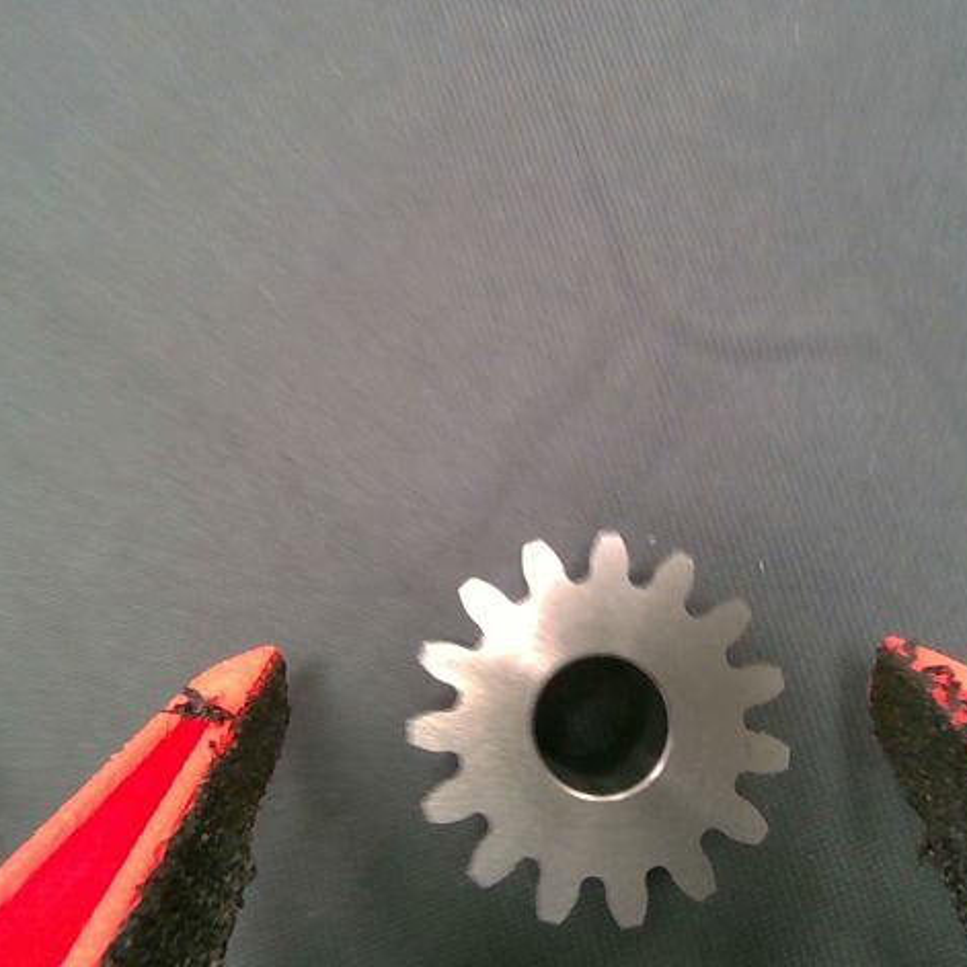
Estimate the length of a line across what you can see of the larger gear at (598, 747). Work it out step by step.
Real size: about 3.6 cm
Edges: (584, 579), (612, 915)
Size in pixels = sqrt((612 - 584)^2 + (915 - 579)^2) = 337 px
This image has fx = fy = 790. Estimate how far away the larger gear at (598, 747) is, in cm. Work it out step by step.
Distance = focal length * real size / size in pixels = 790 * 3.6 / 337 = 8.4 cm
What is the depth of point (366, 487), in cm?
11.8
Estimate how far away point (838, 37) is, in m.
0.128
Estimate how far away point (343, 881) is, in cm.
11.1
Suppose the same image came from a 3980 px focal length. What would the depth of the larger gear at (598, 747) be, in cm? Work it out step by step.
Distance = focal length * real size / size in pixels = 3980 * 3.6 / 337 = 42.5 cm
